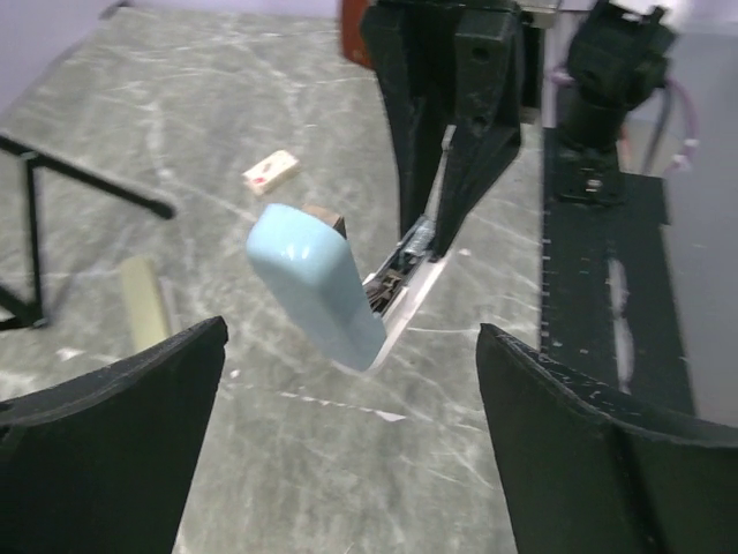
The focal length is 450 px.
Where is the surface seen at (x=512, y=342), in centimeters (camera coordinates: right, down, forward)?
(4.0, 1.7, 12.3)

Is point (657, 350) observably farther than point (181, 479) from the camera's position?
Yes

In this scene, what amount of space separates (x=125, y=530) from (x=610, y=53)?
477mm

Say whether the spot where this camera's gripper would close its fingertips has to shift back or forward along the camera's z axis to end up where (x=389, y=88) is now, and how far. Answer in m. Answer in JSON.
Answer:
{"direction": "forward", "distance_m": 0.059}

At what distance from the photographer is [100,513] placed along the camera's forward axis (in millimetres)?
82

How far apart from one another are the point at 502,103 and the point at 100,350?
1.300 ft

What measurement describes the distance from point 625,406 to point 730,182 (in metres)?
0.53

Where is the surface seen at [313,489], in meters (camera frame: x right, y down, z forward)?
(-0.041, 0.158, 0.338)

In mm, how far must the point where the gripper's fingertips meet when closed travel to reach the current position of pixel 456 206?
111

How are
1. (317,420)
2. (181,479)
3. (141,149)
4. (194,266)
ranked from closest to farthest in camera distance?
(181,479), (317,420), (194,266), (141,149)

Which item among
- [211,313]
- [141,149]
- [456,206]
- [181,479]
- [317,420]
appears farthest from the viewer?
[141,149]

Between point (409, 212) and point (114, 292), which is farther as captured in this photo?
point (114, 292)

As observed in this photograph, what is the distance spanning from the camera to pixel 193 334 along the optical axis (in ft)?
0.42

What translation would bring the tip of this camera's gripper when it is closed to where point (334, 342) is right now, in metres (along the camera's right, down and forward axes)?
(-0.006, 0.006, 0.023)

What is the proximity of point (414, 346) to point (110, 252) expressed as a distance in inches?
13.15

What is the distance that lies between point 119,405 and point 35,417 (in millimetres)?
16

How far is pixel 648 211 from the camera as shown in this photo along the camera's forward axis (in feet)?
1.50

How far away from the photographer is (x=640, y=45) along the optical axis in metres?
0.38

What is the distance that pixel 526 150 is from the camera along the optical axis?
1.708ft

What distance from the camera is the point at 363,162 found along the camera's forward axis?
0.53 metres

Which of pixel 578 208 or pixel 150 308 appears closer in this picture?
pixel 150 308

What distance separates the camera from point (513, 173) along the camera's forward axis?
1.648ft

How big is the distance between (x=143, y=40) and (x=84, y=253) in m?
0.42

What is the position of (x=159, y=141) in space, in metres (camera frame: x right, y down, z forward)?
(-0.263, -0.175, 0.568)

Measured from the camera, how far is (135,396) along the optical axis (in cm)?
9.3

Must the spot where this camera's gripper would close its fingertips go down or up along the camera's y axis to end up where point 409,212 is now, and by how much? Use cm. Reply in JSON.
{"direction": "up", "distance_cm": 5.4}

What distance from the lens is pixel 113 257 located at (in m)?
0.47
